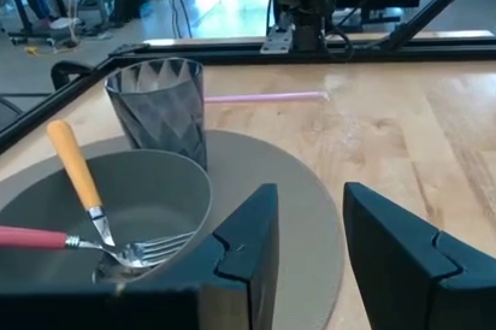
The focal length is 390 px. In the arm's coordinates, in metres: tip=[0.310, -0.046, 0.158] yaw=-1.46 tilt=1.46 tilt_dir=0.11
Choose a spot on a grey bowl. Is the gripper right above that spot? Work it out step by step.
Grey bowl: pixel (166, 196)
Spot straight below the gripper: below the image
Error right in the image: about -0.113 m
Error up in the image: about 0.210 m
Image right, in the arm's axes = (cos(yaw), sin(yaw)) = (cos(-1.46), sin(-1.46)) = (0.111, -0.994)
Image up, in the arm's axes = (-sin(yaw), cos(yaw)) = (0.994, 0.111)
Move = error right * image right + error up * image up = -0.113 * (0.111, -0.994) + 0.210 * (0.994, 0.111) = (0.196, 0.136) m
New position = tip + move = (0.310, -0.046) + (0.196, 0.136) = (0.506, 0.090) m
Length of the move = sqrt(0.196^2 + 0.136^2) = 0.239 m
Lined up (within 0.02 m)? 0.239 >= 0.02, so no
